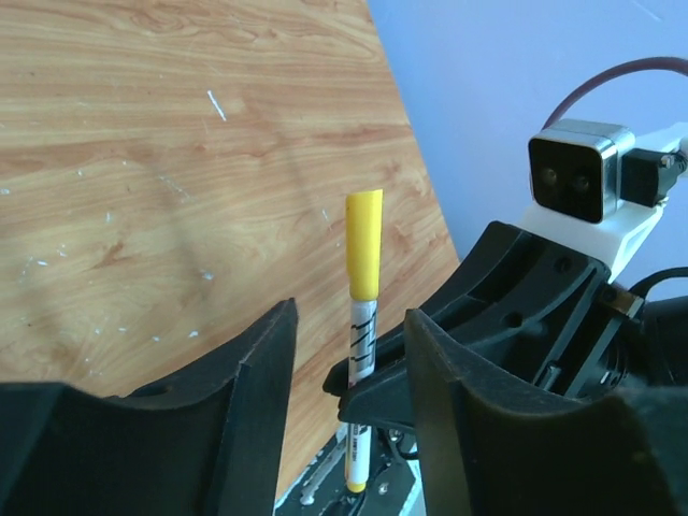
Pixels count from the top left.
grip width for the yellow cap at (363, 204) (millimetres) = 12
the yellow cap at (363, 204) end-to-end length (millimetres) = 40
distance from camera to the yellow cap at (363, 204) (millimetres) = 141
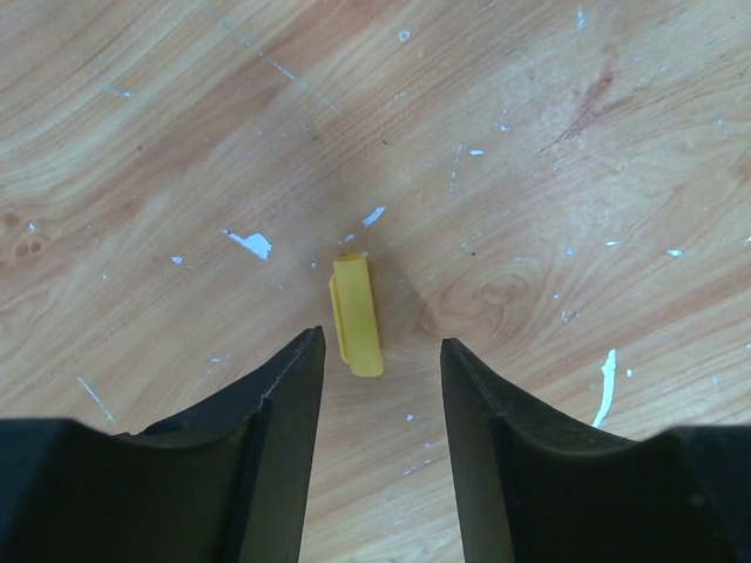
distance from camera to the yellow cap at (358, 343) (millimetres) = 158
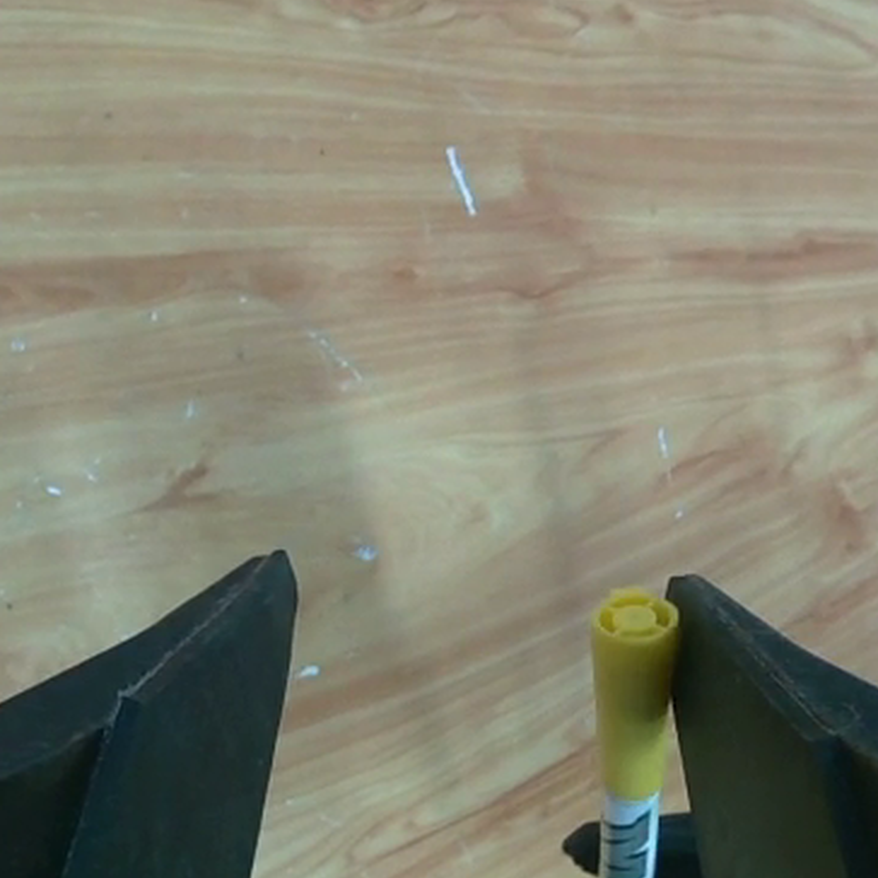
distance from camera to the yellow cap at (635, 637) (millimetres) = 132
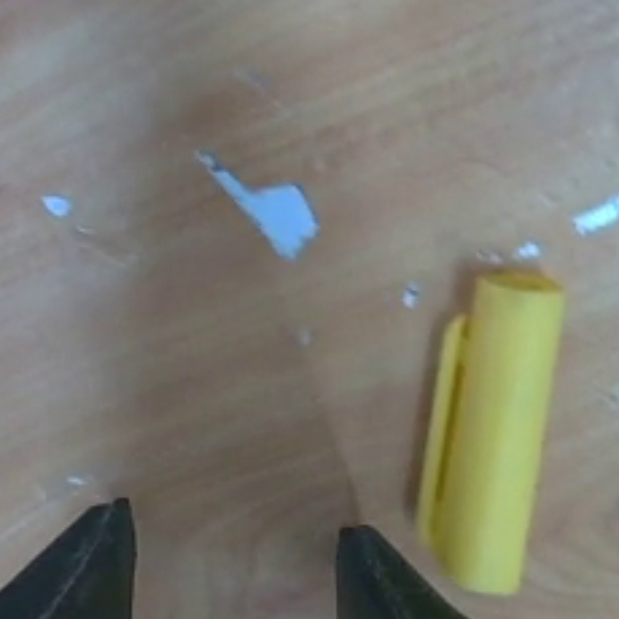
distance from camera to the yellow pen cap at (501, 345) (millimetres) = 132
